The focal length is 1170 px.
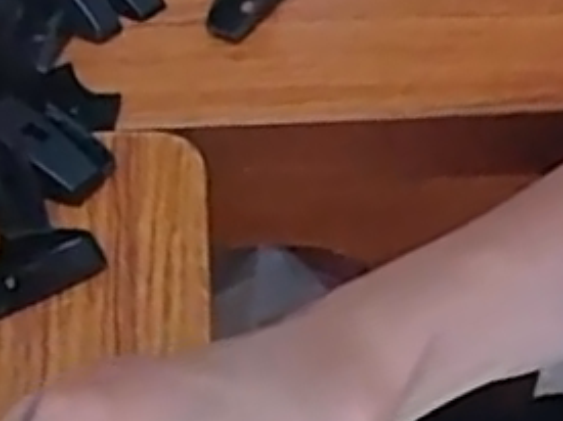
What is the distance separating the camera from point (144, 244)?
0.360 m

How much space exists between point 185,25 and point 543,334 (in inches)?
7.61

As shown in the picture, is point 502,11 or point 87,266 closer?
point 87,266

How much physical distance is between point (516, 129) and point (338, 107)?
6.5cm

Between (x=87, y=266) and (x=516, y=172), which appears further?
(x=516, y=172)

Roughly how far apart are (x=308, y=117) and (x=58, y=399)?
18.6 centimetres

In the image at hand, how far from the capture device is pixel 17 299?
13.49 inches

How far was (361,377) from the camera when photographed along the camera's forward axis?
0.889 feet

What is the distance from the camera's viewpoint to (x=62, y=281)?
1.145ft

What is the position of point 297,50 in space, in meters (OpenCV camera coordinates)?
(0.006, -0.060, 0.432)

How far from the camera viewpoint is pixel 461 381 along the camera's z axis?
305mm

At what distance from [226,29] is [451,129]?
92 millimetres

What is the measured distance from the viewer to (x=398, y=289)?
289mm

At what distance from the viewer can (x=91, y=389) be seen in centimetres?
24.8

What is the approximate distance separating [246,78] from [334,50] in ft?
0.120

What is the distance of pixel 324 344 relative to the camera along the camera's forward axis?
27.0cm

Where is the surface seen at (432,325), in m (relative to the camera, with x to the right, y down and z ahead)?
(0.037, 0.028, 0.287)

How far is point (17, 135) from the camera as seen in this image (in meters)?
0.371

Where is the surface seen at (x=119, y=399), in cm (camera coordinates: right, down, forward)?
(-3.4, 3.9, 24.8)

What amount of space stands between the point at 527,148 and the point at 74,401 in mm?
230
